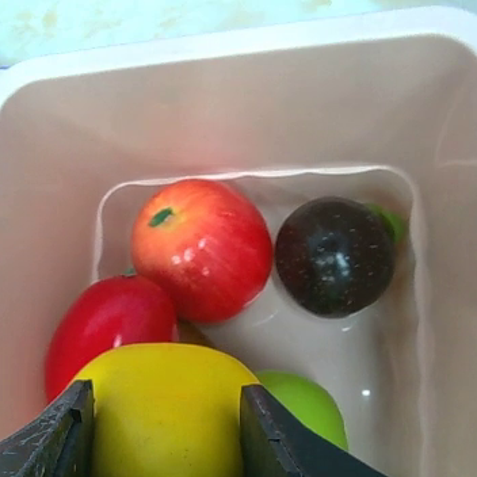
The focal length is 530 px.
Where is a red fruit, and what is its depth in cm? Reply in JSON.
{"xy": [110, 328], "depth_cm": 23.9}
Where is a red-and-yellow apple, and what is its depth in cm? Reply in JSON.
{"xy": [201, 245], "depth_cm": 26.7}
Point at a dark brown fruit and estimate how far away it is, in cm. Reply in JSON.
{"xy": [336, 258], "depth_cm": 26.2}
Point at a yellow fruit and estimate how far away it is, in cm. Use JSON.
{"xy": [163, 443], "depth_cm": 12.8}
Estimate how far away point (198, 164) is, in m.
0.299
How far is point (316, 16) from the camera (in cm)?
35.3
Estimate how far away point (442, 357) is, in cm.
24.9
